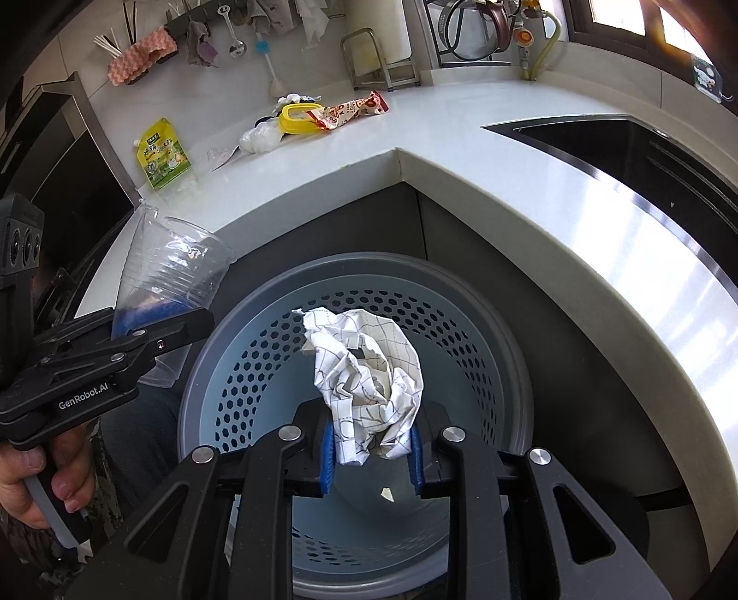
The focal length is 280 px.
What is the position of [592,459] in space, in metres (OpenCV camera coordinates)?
(0.167, 0.108, 0.142)

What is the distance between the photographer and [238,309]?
0.796 feet

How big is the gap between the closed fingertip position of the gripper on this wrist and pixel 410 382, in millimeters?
40

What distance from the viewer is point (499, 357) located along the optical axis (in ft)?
0.549

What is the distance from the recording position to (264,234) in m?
0.233

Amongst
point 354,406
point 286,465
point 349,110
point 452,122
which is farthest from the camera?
point 349,110

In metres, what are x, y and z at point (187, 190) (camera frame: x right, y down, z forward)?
(-0.302, -0.206, 0.364)

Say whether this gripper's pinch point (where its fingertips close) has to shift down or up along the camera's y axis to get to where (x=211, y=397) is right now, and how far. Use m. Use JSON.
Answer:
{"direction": "down", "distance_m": 0.038}

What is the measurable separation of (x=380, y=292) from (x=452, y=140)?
0.159 m

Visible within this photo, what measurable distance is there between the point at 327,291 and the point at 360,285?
33 mm

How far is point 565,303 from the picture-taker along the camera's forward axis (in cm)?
12.7

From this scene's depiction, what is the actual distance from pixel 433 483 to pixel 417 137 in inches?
10.70

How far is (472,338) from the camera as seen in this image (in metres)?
0.206

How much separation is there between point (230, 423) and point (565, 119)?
516mm

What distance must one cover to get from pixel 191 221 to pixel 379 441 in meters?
0.293

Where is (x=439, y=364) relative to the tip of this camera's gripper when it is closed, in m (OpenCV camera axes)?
(0.070, 0.014, 0.152)

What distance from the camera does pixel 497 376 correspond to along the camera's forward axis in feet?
0.563

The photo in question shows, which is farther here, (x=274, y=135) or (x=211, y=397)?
(x=274, y=135)

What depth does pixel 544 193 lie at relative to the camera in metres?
0.139

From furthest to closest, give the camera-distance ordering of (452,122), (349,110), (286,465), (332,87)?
(332,87) → (349,110) → (452,122) → (286,465)

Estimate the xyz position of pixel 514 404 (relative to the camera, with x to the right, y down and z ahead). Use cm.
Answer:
(8.3, 5.2, 14.2)

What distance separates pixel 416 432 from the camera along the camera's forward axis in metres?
0.081

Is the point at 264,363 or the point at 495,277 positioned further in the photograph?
the point at 264,363

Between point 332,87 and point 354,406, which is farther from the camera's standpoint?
point 332,87

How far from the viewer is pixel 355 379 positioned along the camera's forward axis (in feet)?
0.306

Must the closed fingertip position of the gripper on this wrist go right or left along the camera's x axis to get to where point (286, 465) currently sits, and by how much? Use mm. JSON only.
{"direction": "left", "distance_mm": 24}

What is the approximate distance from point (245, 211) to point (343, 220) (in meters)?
0.093
